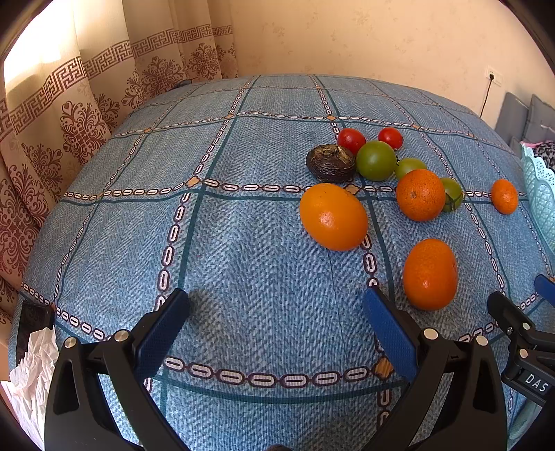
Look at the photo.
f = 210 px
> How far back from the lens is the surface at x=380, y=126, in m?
~0.223 m
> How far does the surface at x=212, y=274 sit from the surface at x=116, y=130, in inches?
~13.6 in
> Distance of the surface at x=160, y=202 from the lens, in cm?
~15.8 cm
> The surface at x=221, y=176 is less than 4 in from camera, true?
Nope
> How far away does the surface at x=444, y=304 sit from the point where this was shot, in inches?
~3.3 in
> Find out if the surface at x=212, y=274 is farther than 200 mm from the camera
Nope
